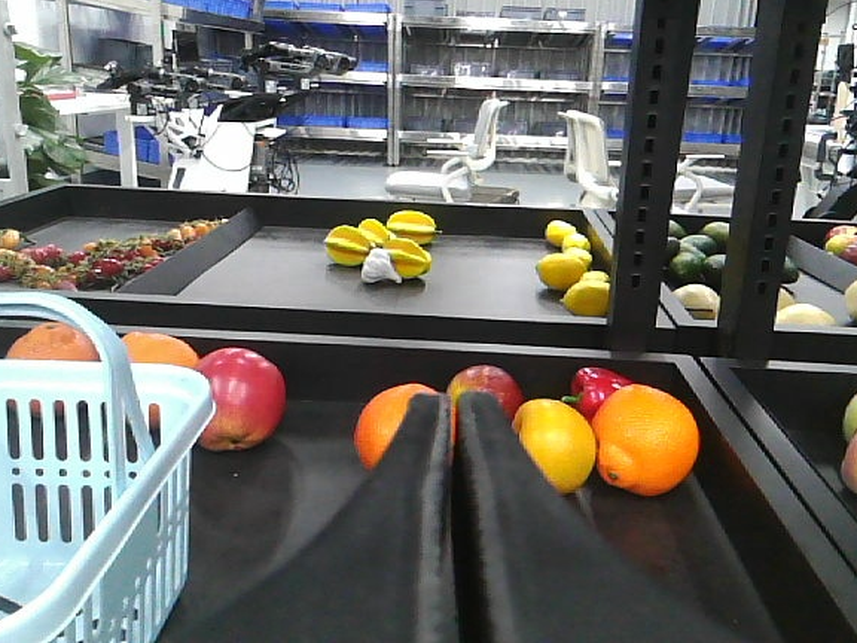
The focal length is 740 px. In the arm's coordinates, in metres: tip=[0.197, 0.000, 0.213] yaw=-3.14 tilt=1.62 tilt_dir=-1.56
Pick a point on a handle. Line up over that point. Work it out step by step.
Handle: pixel (36, 304)
Spot straight below the gripper: below the picture
Error right in the picture ~ -0.209 m
Error up in the picture ~ 0.250 m
Picture right, in the arm's axes = (cos(yaw), sin(yaw)) = (cos(-3.14), sin(-3.14)) = (-1.000, -0.002)
Picture up, in the arm's axes = (-sin(yaw), cos(yaw)) = (0.002, -1.000)
Move = error right * picture right + error up * picture up = -0.209 * (-1.000, -0.002) + 0.250 * (0.002, -1.000) = (0.209, -0.250) m
Target = tip + move = (0.197, 0.000) + (0.209, -0.250) = (0.406, -0.250) m
Length of the move = sqrt(0.209**2 + (-0.250)**2) = 0.326 m
Lined up to begin with (within 0.02 m)? 0.326 >= 0.02, so no
